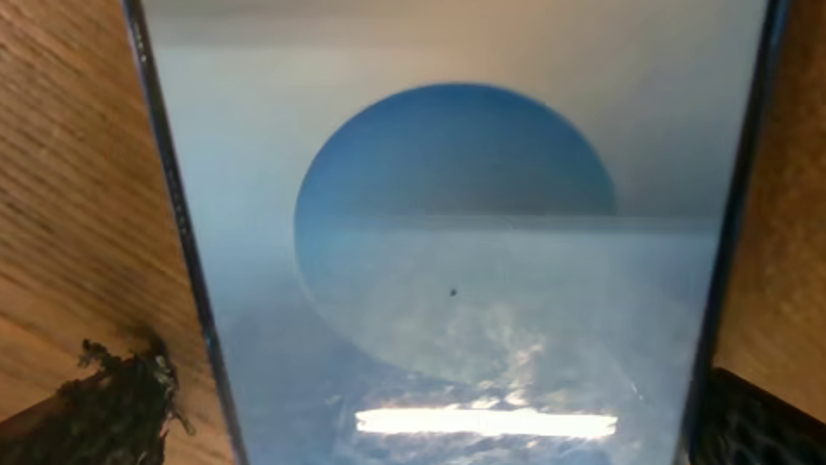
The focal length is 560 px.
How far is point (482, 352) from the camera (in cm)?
8.9
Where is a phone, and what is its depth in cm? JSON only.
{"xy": [456, 62], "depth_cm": 7.2}
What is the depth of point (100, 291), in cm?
9.2
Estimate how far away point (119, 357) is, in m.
0.10
